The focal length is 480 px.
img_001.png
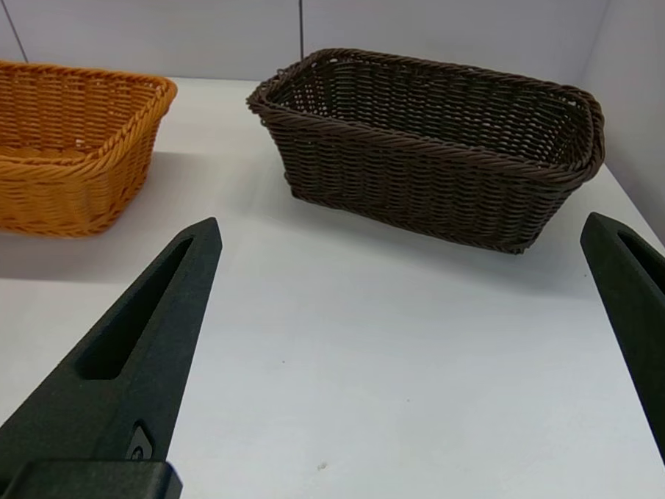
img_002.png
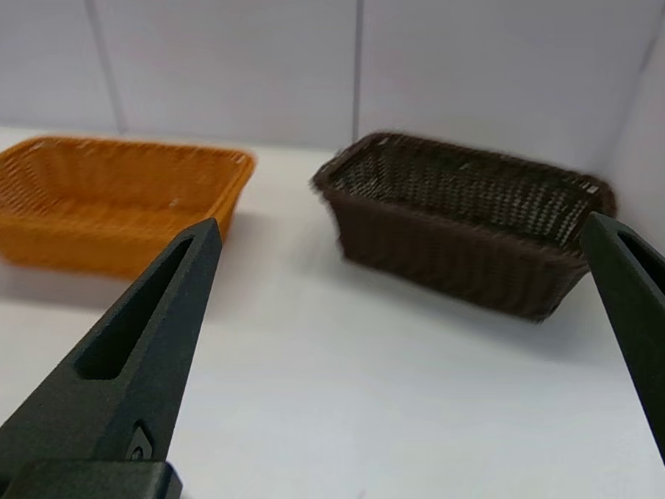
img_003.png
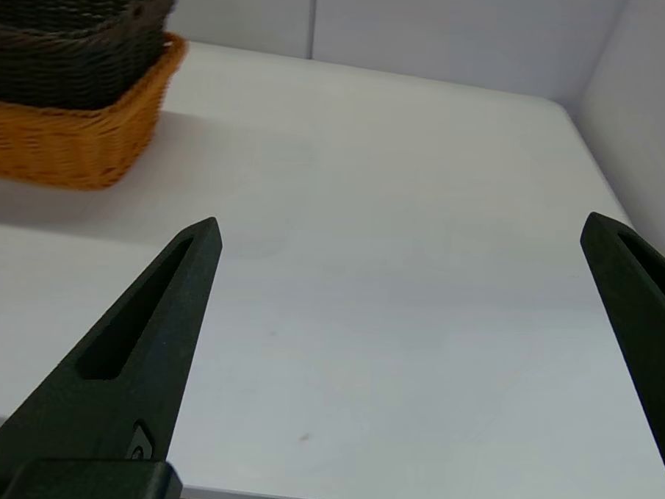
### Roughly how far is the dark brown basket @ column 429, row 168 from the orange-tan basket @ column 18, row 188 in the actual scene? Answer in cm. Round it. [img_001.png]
32

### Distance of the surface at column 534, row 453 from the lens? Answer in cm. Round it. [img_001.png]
26

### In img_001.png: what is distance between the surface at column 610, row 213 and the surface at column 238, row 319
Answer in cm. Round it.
37

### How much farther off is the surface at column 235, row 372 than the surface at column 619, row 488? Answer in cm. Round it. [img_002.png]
9

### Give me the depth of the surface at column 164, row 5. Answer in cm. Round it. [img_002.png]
69

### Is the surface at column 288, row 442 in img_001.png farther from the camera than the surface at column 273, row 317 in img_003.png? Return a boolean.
false

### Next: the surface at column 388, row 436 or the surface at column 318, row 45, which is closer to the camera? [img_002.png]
surface at column 388, row 436

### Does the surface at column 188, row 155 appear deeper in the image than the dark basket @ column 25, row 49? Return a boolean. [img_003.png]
true

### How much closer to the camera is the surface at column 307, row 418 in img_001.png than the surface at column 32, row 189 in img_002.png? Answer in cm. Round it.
31

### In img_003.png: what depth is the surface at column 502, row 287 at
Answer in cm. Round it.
37

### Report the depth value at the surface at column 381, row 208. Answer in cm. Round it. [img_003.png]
44

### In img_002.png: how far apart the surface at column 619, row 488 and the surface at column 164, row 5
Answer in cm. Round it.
77

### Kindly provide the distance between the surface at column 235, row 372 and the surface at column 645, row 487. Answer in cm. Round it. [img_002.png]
32

